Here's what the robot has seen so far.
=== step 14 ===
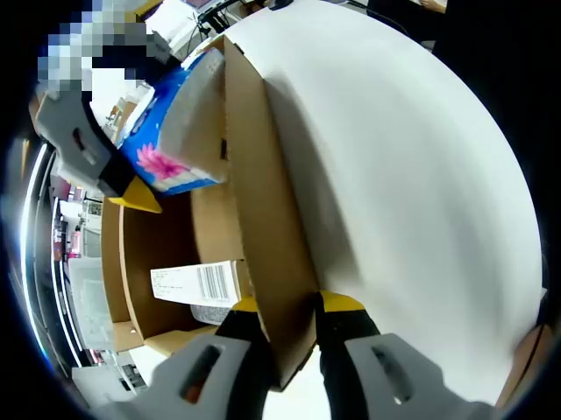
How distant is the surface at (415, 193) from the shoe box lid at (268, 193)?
112 mm
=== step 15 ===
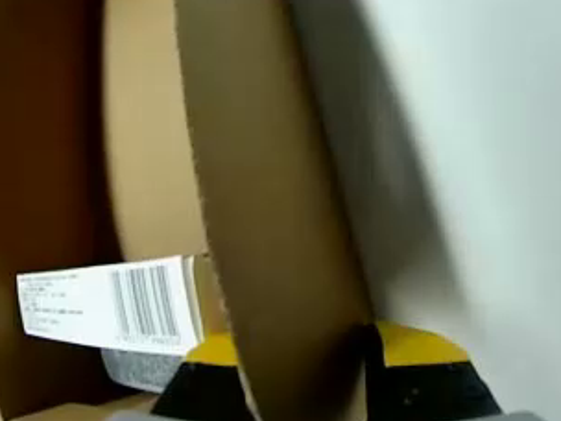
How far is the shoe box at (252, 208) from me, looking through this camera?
90 mm
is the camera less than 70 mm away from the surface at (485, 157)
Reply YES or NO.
NO
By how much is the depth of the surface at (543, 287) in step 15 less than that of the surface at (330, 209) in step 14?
34 mm
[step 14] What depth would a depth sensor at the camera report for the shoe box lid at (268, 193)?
111 mm
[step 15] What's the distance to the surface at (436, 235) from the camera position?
133 mm
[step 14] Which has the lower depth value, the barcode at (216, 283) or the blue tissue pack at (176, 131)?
the blue tissue pack
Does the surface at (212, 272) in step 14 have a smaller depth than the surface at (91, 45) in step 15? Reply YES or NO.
YES
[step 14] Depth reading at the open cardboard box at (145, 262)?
137 mm
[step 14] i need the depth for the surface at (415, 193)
122 mm
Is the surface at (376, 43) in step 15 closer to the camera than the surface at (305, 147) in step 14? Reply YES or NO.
YES
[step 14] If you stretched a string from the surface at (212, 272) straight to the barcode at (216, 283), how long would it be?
7 mm
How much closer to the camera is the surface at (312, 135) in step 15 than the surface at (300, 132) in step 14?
28 mm
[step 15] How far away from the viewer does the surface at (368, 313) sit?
139 mm
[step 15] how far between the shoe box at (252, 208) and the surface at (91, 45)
214 mm
